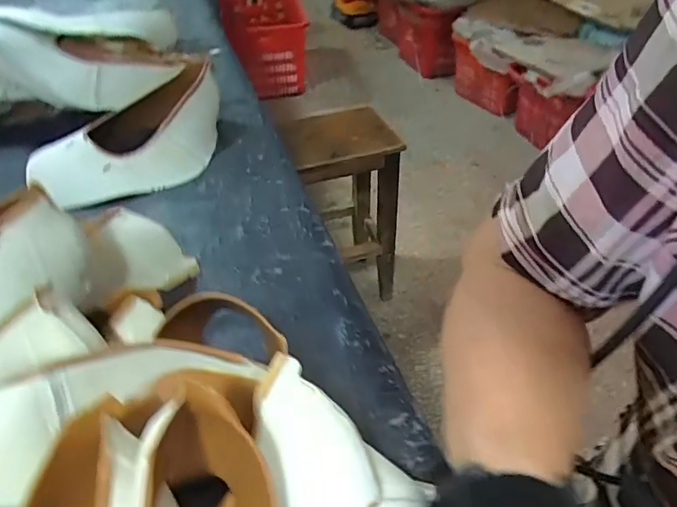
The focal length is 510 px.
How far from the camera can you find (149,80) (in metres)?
0.577

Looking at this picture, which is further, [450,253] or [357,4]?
[357,4]

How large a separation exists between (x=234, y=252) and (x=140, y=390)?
0.187m

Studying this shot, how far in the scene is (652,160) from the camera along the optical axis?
0.674 feet

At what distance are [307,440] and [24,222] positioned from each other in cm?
20.6

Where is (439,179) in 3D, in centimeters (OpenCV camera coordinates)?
(30.3, -22.3, 155.5)

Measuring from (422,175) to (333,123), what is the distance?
2.126ft

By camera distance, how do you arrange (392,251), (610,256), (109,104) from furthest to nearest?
(392,251) > (109,104) > (610,256)

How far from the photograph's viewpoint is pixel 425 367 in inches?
48.91

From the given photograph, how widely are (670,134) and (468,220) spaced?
1.303 m

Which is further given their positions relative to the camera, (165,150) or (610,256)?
(165,150)

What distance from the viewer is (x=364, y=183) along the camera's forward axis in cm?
116.2

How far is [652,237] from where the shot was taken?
0.728 ft

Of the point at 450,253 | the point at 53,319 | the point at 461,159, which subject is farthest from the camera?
the point at 461,159

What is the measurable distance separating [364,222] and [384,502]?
1.012m

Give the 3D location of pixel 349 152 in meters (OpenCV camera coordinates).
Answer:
(0.020, -0.195, 0.986)

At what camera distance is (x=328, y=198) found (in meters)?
1.591

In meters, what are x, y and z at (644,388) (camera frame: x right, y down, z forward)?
(0.150, 0.066, 0.257)

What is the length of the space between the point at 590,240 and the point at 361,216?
1.042 meters

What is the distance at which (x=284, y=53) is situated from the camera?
4.852 ft

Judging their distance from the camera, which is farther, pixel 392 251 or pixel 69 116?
pixel 392 251

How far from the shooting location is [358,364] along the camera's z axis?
373mm

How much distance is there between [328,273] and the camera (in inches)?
17.14
